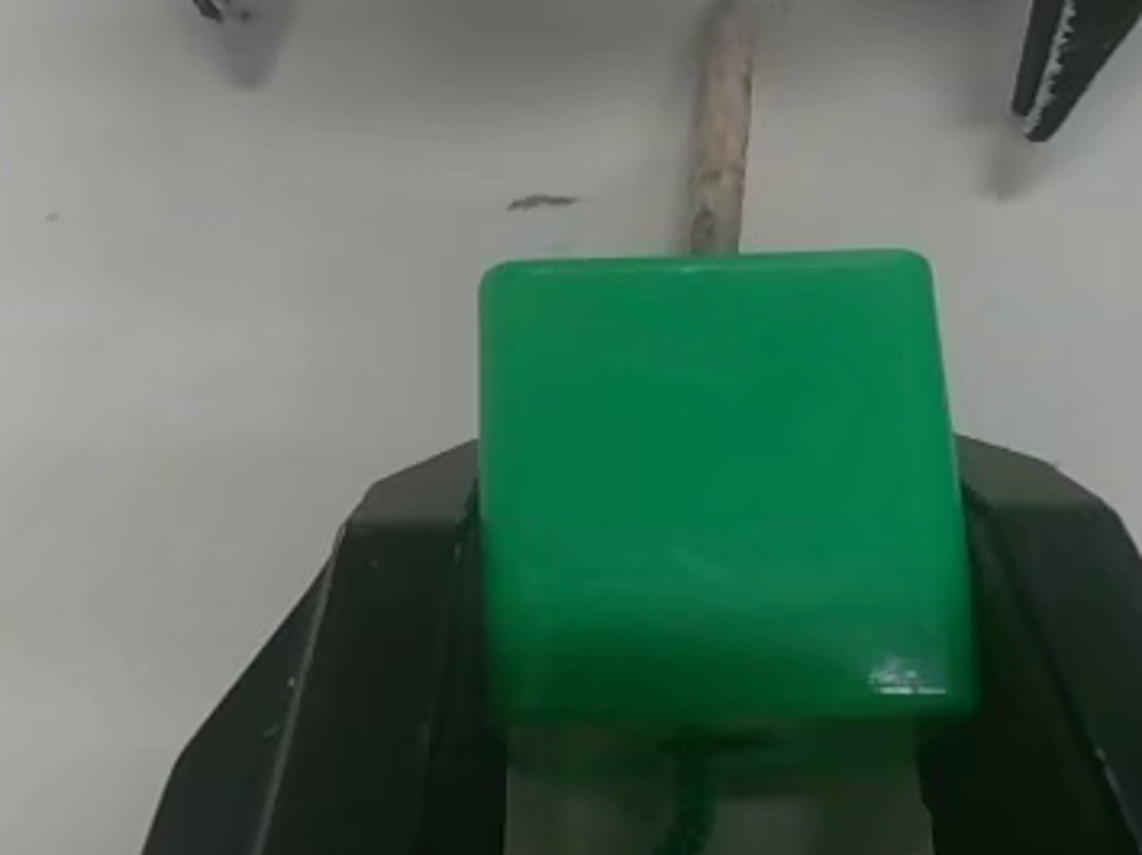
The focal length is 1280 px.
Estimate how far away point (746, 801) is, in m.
0.088
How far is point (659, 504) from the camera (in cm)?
7.4
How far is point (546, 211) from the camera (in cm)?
11.3
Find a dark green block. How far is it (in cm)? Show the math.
Position in the image: (717, 479)
Edge pixels: (482, 504), (956, 482)
Span in the image = sqrt((956 - 482)**2 + (504 - 482)**2) = 475 px
True span ~ 2.8 cm
Depth = focal length * true span / span in the image = 1280 * 2.8 / 475 = 7.5 cm
